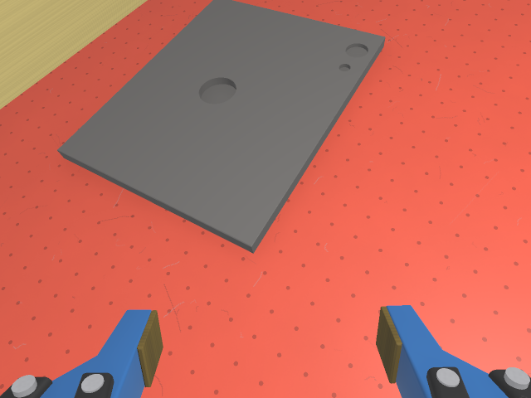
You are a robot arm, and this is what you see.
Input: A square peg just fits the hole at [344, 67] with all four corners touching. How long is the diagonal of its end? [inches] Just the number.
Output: 0.4
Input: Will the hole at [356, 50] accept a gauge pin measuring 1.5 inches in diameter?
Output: No
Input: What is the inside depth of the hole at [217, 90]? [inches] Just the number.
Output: 0.3
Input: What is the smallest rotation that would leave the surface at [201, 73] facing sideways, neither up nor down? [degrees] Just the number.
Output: 90
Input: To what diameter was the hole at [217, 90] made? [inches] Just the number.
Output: 1.2
